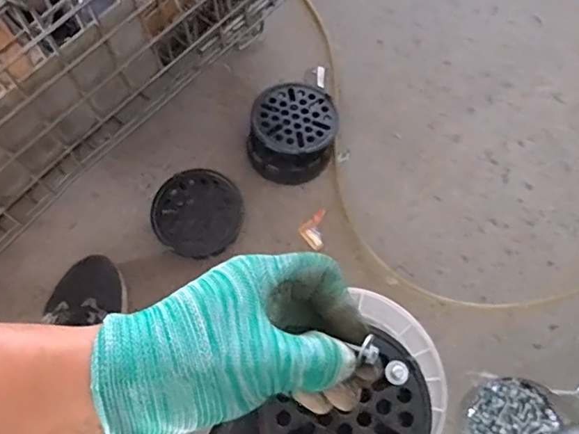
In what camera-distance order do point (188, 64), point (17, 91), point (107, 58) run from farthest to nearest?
point (188, 64) → point (107, 58) → point (17, 91)

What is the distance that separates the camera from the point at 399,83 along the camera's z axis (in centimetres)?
86.0

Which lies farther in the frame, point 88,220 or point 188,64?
point 88,220

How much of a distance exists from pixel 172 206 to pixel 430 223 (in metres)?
0.39

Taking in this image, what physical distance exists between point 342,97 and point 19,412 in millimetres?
725

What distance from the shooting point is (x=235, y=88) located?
2.814ft

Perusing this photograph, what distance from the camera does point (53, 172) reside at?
2.100 ft

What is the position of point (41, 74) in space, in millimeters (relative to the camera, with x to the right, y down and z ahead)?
(-237, -136, 483)

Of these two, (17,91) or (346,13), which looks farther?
(346,13)

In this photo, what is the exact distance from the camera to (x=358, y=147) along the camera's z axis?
824 millimetres

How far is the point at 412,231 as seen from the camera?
0.78 m

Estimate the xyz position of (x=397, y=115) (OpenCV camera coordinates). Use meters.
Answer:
(0.177, -0.167, 0.842)

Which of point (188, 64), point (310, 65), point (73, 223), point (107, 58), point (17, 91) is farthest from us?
point (310, 65)

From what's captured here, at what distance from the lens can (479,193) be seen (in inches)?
31.26

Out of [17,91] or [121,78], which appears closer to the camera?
[17,91]

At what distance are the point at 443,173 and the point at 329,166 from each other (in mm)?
178

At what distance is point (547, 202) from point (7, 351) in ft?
2.62

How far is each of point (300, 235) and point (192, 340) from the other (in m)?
0.56

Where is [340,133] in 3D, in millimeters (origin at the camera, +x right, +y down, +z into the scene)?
(83, -135, 828)

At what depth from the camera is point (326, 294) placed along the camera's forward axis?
10.98 inches

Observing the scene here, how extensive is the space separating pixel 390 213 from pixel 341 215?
2.92 inches

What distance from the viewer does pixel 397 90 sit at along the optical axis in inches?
33.71

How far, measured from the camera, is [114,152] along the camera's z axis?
785mm
